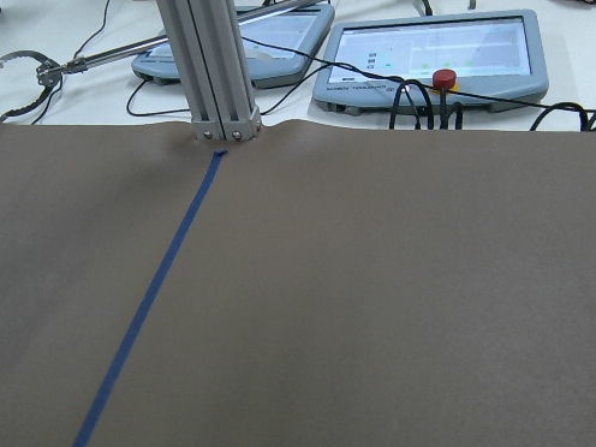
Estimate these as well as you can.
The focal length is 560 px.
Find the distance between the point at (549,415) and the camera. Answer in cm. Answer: 33.6 cm
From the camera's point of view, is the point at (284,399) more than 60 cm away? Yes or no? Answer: No
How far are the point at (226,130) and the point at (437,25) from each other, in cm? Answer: 45.1 cm
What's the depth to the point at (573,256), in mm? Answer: 419 mm
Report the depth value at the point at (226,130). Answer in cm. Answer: 57.4 cm
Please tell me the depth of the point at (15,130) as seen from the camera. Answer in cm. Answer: 66.9 cm
